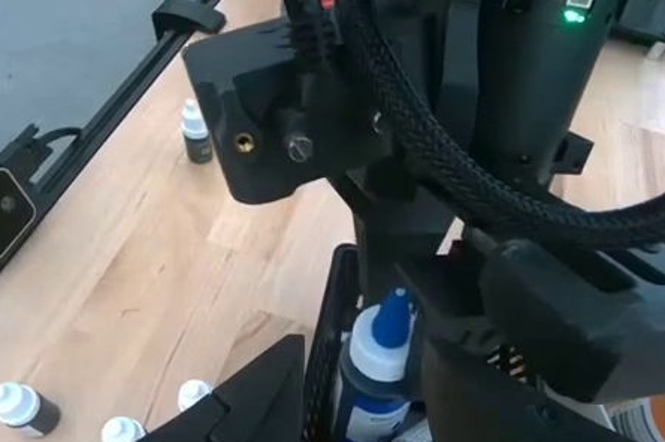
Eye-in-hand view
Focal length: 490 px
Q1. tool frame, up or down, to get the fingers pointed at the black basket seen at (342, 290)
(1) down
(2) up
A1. 1

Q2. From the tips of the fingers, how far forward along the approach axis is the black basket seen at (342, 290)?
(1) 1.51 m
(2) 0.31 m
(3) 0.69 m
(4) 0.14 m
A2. 4

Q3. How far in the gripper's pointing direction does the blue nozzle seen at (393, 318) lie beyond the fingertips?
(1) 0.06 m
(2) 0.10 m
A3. 1

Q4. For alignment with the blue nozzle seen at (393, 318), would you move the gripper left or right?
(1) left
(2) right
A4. 2

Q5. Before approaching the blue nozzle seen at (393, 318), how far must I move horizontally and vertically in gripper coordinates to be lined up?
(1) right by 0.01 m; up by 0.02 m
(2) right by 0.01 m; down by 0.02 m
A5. 2

